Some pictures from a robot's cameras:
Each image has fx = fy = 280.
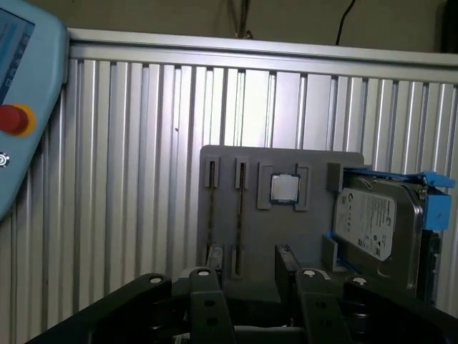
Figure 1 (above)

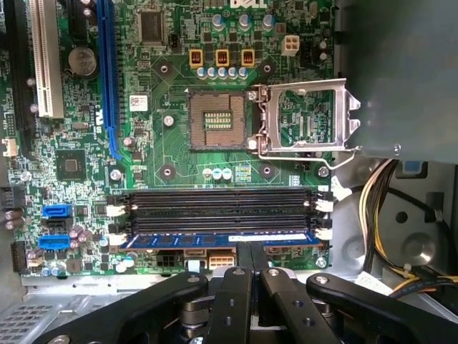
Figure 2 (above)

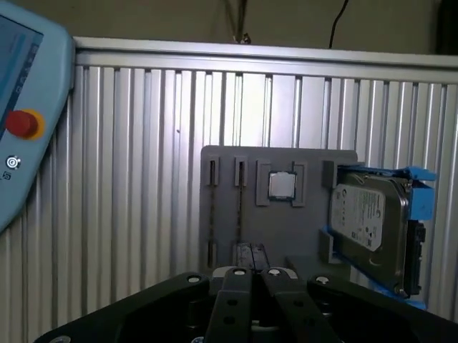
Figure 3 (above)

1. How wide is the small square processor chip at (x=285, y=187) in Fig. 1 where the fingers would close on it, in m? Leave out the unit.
0.032
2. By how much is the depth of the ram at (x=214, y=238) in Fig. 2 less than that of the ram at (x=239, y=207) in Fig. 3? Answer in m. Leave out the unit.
0.166
